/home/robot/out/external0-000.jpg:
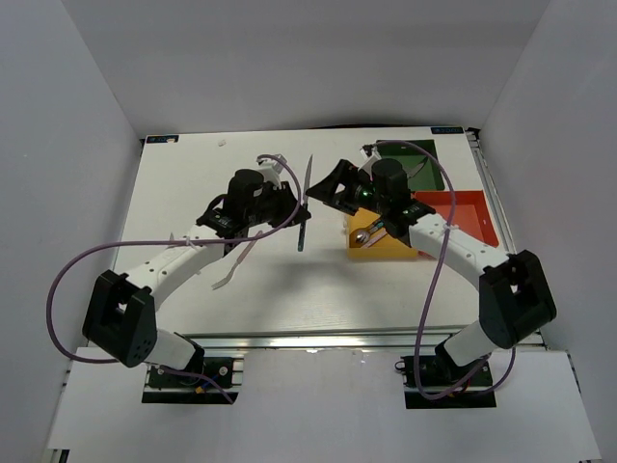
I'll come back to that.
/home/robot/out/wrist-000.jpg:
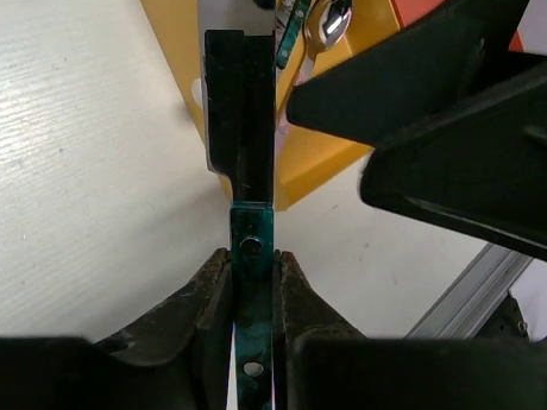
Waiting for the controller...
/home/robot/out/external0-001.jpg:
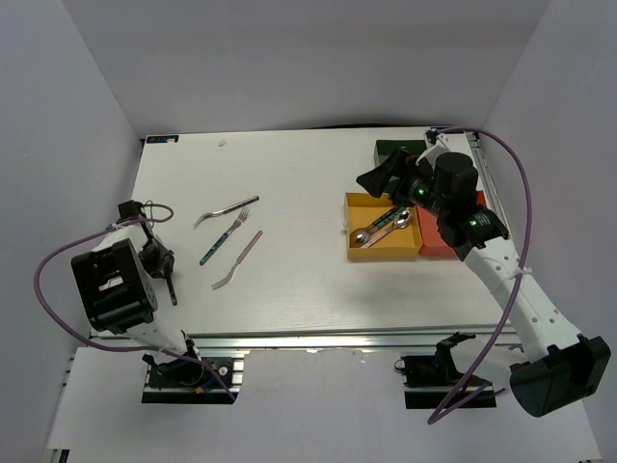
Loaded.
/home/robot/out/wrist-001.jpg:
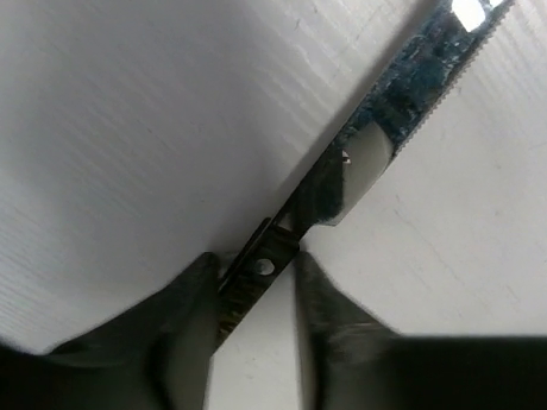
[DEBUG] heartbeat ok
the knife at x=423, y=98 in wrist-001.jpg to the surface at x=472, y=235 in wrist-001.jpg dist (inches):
2.2
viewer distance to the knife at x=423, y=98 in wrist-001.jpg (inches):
4.4
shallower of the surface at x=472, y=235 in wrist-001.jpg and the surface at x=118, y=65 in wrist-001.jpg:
surface at x=118, y=65 in wrist-001.jpg
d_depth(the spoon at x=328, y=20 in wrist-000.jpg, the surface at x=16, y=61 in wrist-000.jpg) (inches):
5.2
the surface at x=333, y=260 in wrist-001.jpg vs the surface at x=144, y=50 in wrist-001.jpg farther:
surface at x=333, y=260 in wrist-001.jpg
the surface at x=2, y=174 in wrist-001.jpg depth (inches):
5.2
